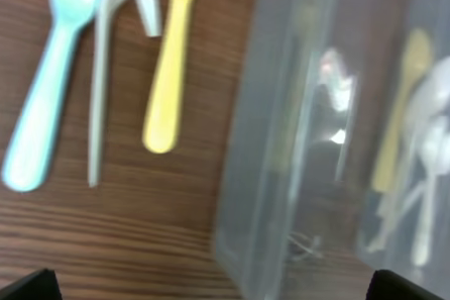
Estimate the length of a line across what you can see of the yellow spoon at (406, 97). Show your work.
Physical span ≈ 16.4 cm
Edge pixels: (379, 192), (425, 32)
Span in pixels = √((425 - 379)² + (192 - 32)²) = 166 px
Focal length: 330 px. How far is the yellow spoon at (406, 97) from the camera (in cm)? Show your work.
Depth = focal length · physical span / span in pixels = 330 · 16.4 / 166 = 32.6 cm
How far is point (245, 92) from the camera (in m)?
0.25
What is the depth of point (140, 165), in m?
0.23
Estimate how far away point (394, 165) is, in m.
0.32
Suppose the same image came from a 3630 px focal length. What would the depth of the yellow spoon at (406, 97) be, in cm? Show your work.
Depth = focal length · physical span / span in pixels = 3630 · 16.4 / 166 = 358.6 cm
